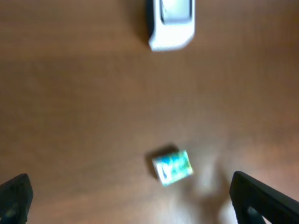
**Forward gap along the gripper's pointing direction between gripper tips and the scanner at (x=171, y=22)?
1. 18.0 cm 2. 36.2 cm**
2

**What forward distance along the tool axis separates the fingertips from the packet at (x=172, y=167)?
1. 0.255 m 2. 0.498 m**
1

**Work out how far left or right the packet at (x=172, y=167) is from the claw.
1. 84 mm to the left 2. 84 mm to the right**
2

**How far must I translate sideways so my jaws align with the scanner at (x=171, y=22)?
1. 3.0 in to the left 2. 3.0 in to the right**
2

